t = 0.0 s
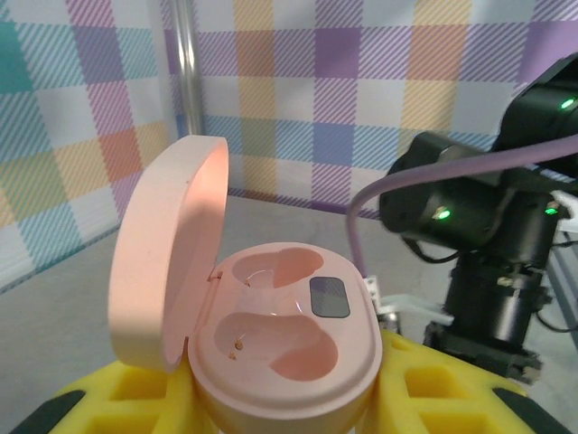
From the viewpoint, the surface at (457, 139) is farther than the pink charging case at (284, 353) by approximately 58.1 centimeters.
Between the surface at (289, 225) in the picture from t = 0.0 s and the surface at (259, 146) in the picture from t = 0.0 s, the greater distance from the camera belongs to the surface at (259, 146) in the picture from t = 0.0 s.
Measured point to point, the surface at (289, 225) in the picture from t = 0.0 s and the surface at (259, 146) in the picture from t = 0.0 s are 24.0 centimeters apart.
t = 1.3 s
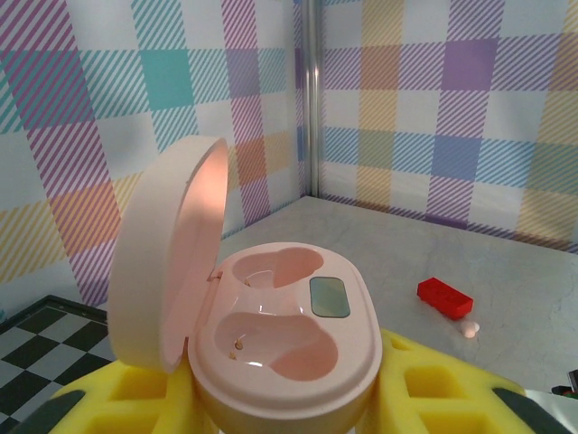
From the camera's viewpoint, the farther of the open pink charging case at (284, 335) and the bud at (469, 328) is the bud.
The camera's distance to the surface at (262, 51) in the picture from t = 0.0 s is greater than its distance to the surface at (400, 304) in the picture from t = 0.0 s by 46.2 centimeters.
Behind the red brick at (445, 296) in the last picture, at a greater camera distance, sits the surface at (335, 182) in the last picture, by 46.1 centimeters.
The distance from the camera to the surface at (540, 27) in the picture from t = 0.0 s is 54.2 centimeters.
